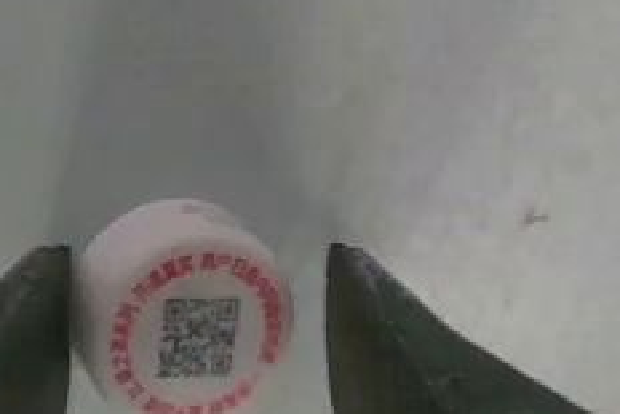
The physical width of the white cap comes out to 3.0cm.
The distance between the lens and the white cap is 14.0cm.
